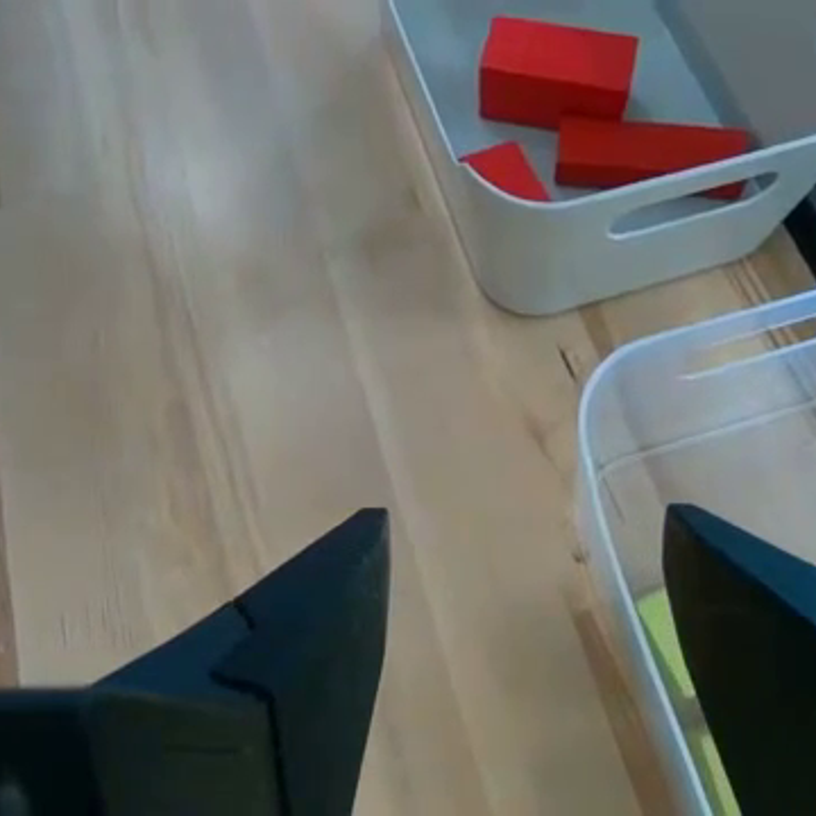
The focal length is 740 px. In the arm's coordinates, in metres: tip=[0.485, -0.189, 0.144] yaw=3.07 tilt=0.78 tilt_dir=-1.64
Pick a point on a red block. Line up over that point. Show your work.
Red block: pixel (554, 66)
Where the gripper would land: (502, 645)
Gap right in the image ≈ 0.025 m
Gap up in the image ≈ 0.215 m
Image right, in the arm's axes = (cos(yaw), sin(yaw)) = (cos(3.07), sin(3.07)) = (-0.997, 0.072)
Image up, in the arm's axes = (-sin(yaw), cos(yaw)) = (-0.072, -0.997)
Move = gap right × image right + gap up × image up = 0.025 × (-0.997, 0.072) + 0.215 × (-0.072, -0.997) = (-0.040, -0.213) m
New position = tip + move = (0.485, -0.189) + (-0.040, -0.213) = (0.445, -0.402) m
Distance to move = √((-0.040)² + (-0.213)²) = 0.217 m
Lined up before the move (within 0.02 m)? 0.217 ≥ 0.02, so no
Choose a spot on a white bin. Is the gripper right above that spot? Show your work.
White bin: pixel (771, 66)
Where the gripper would land: (502, 645)
Gap right in the image ≈ 0.106 m
Gap up in the image ≈ 0.204 m
Image right, in the arm's axes = (cos(yaw), sin(yaw)) = (cos(3.07), sin(3.07)) = (-0.997, 0.072)
Image up, in the arm's axes = (-sin(yaw), cos(yaw)) = (-0.072, -0.997)
Move = gap right × image right + gap up × image up = 0.106 × (-0.997, 0.072) + 0.204 × (-0.072, -0.997) = (-0.120, -0.196) m
New position = tip + move = (0.485, -0.189) + (-0.120, -0.196) = (0.365, -0.385) m
Distance to move = √((-0.120)² + (-0.196)²) = 0.230 m
Lined up (within 0.02 m)? 0.230 ≥ 0.02, so no
